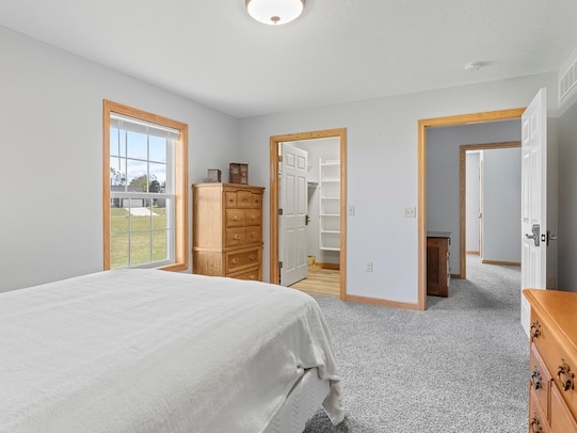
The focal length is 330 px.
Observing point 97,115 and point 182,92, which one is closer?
point 97,115

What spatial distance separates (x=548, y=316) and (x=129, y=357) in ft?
4.44

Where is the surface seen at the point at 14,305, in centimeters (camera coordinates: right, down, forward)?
(-119, 39, 137)

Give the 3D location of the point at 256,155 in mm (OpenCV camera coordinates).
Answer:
(-470, -883, 4749)

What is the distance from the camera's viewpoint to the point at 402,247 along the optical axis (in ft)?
13.0

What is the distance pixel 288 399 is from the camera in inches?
52.1

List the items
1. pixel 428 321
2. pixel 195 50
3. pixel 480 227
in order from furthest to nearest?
pixel 480 227, pixel 428 321, pixel 195 50

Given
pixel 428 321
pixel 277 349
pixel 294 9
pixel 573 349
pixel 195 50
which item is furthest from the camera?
pixel 428 321

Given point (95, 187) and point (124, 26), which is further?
point (95, 187)

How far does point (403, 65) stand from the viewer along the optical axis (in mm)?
3117

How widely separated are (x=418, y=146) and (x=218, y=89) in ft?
7.70

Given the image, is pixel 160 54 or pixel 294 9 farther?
pixel 160 54

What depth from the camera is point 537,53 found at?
2.93 m

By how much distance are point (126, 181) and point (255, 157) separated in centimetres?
194

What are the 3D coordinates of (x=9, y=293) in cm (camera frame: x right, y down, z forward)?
(-138, 38, 155)

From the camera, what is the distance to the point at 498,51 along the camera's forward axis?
9.43 feet

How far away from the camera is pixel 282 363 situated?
1.31 meters

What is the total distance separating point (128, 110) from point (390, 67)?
8.36 ft

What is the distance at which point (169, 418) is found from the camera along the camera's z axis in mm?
785

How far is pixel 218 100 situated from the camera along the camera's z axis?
4.01 metres

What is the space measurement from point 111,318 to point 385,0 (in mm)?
2322

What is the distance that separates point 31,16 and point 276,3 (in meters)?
1.67

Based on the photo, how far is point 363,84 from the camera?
3.60 meters
